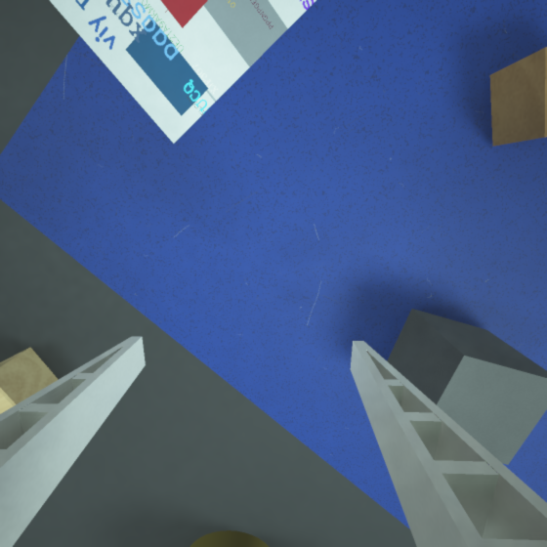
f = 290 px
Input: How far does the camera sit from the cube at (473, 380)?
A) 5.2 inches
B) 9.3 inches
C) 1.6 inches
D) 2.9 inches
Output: A) 5.2 inches
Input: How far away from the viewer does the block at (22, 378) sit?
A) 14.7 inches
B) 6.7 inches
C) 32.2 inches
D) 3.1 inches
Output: B) 6.7 inches
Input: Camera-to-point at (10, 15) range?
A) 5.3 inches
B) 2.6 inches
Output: A) 5.3 inches
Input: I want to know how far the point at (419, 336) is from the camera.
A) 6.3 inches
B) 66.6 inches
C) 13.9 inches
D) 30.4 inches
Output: A) 6.3 inches
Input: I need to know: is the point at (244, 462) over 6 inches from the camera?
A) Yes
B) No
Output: A) Yes
